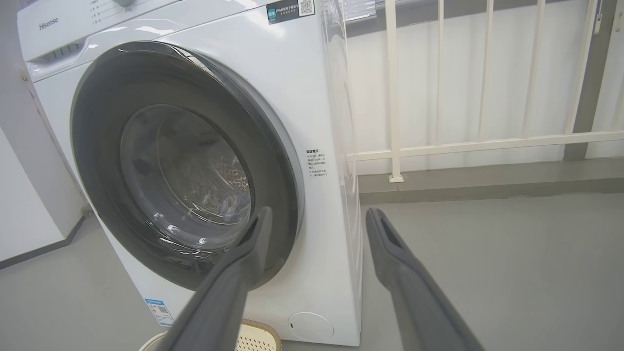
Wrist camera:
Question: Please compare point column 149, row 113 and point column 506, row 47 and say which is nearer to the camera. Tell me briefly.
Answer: Point column 149, row 113 is closer to the camera.

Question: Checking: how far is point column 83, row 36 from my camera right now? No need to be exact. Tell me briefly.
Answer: The camera is 371 mm from point column 83, row 36.

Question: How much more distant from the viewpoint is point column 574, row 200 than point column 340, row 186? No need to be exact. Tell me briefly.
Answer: Roughly 518 mm.

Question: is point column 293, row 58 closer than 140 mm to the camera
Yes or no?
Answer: no

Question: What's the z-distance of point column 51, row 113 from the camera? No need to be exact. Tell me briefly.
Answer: The depth is 447 mm.

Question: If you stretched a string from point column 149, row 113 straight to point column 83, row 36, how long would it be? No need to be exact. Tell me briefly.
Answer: About 149 mm apart.

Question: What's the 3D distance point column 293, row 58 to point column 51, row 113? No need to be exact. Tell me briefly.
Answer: It's about 501 mm.

